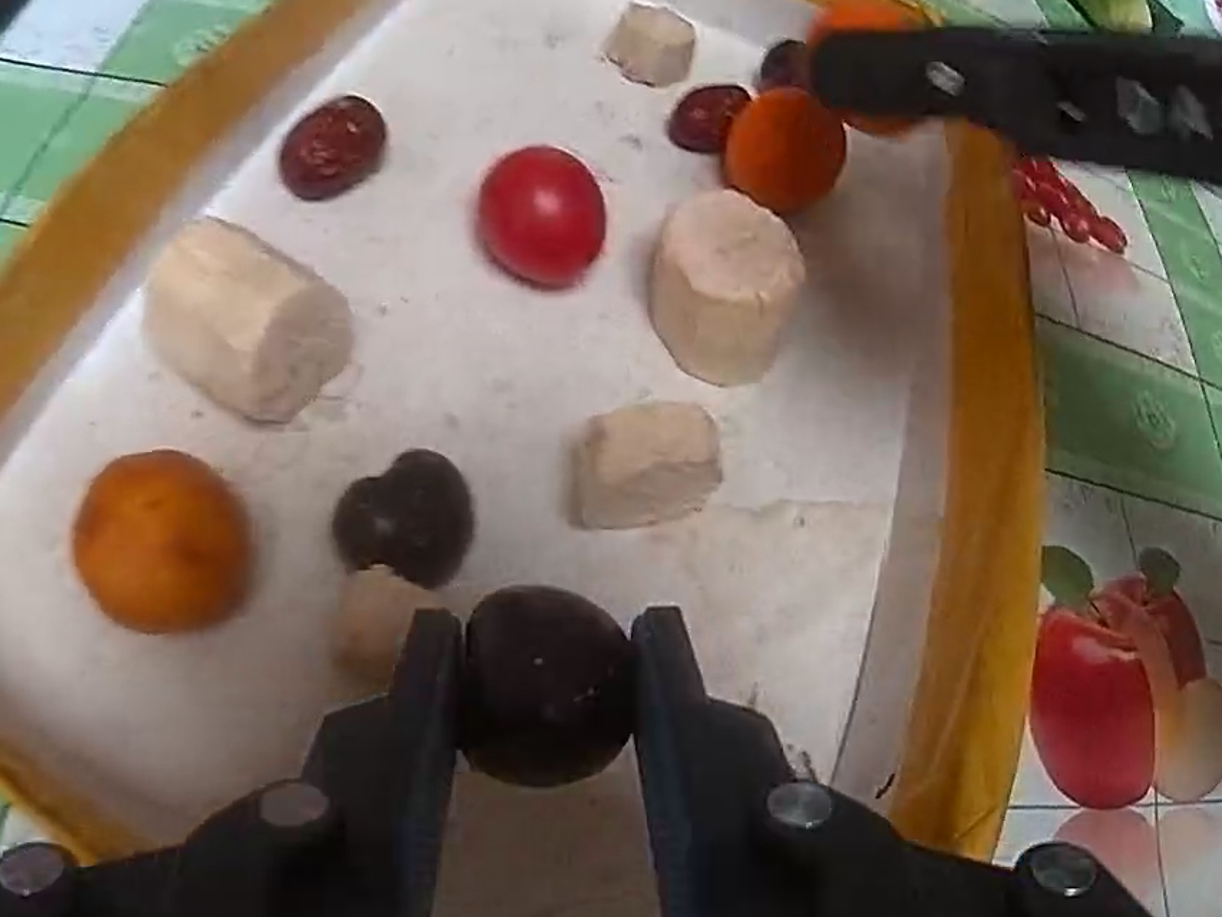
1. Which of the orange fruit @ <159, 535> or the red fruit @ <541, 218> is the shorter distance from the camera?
orange fruit
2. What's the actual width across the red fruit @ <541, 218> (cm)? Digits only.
3.1
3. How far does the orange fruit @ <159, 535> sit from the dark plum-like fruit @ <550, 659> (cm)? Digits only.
6.7
